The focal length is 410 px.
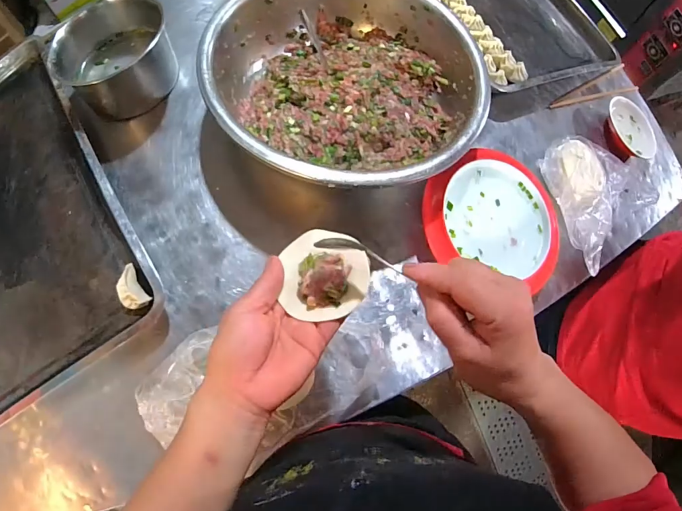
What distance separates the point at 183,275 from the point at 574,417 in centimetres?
45.0

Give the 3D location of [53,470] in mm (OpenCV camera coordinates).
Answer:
(-381, 293, 404)

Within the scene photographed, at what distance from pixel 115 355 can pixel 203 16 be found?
544 millimetres

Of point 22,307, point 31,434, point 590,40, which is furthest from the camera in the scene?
point 590,40

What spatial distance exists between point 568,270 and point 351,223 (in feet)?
1.10

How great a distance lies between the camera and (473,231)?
19.95 inches

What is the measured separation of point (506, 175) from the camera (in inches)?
20.54

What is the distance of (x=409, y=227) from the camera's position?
551 mm

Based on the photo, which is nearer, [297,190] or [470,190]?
[470,190]

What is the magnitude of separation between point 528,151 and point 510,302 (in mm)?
426

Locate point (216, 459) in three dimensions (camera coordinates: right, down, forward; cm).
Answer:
(-8.4, 14.3, 25.4)

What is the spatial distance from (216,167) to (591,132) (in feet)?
2.12

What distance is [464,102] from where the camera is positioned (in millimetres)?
482

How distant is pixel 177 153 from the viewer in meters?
0.52

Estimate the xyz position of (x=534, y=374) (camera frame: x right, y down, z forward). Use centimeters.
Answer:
(13.5, 7.6, 25.1)

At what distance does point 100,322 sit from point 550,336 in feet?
2.46

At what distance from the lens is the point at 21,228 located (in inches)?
18.93

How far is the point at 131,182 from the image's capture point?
0.51 m

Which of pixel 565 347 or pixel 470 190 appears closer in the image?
pixel 470 190

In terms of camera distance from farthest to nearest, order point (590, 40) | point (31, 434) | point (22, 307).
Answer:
point (590, 40) → point (22, 307) → point (31, 434)

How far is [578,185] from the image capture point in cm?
47.3

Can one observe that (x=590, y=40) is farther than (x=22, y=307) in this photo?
Yes

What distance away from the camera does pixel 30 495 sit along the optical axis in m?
0.39
